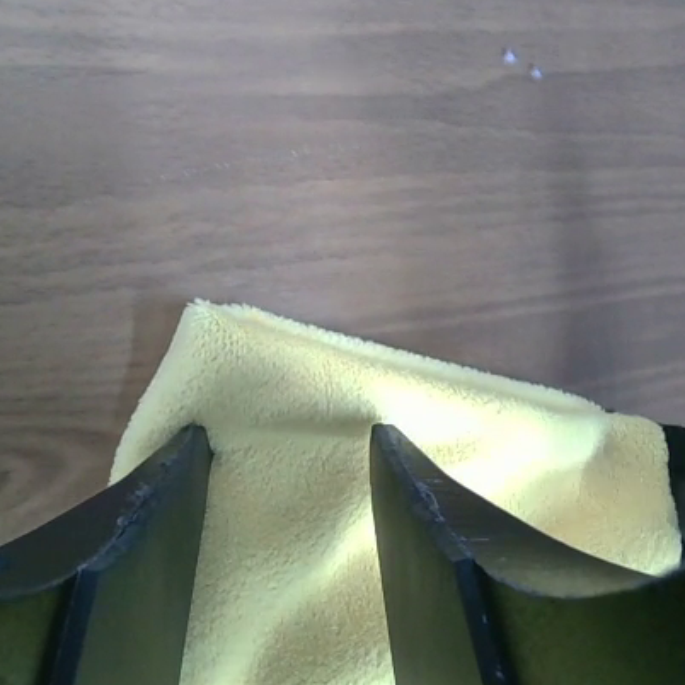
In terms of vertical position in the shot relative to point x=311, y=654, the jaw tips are further up.
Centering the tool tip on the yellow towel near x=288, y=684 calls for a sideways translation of 0.001 m to the right.
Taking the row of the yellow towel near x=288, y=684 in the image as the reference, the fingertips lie above it.
